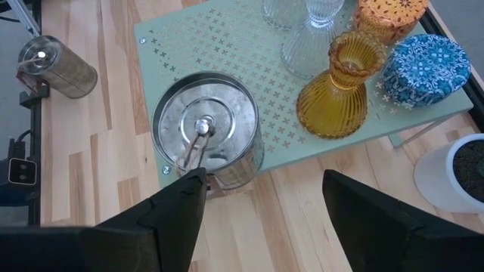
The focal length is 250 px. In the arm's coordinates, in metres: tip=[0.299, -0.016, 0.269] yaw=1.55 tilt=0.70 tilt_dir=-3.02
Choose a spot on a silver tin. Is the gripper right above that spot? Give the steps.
Silver tin: at (63, 69)
Spot straight below the gripper: (270, 209)
Offset right in the picture ≈ -0.336 m
Offset up in the picture ≈ 0.219 m
Picture right, in the arm's axes = (cos(yaw), sin(yaw)) = (cos(1.55), sin(1.55)) = (0.021, 1.000)
Picture up, in the arm's axes = (-sin(yaw), cos(yaw)) = (-1.000, 0.021)
Move = offset right × picture right + offset up × picture up = -0.336 × (0.021, 1.000) + 0.219 × (-1.000, 0.021) = (-0.226, -0.331) m
New position = tip + move = (0.299, -0.016) + (-0.226, -0.331) = (0.073, -0.347) m
Length of the move = √((-0.226)² + (-0.331)²) = 0.401 m
Lined up (within 0.02 m)? 0.401 ≥ 0.02, so no
